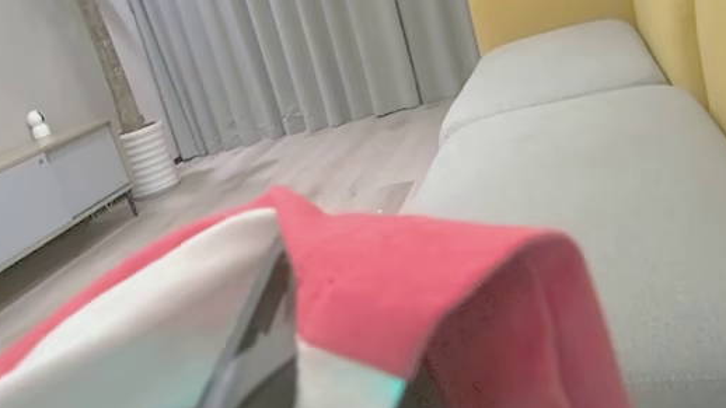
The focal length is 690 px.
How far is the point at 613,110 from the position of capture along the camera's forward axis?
1.440 m

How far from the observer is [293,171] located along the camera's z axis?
334.4cm

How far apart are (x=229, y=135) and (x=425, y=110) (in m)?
1.344

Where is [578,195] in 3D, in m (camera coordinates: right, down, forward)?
(0.319, -0.013, 1.054)

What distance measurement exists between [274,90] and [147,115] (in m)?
0.796

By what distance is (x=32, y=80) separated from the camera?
10.882 feet

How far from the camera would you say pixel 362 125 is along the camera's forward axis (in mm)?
3981

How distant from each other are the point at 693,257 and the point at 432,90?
3328mm

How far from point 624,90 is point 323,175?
5.764 ft

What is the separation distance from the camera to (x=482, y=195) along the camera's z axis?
1172 millimetres

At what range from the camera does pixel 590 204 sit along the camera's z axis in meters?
1.011

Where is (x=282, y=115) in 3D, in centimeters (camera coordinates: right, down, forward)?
(-51.1, -55.6, 430.9)

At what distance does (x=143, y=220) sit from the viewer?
10.693 ft

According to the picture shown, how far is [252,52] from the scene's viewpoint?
4179 mm

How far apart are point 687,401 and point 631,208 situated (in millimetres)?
368

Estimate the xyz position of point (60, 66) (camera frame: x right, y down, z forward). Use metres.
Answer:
(-1.592, -0.724, 3.519)

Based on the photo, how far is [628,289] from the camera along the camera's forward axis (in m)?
0.773

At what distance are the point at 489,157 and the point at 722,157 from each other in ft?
1.369
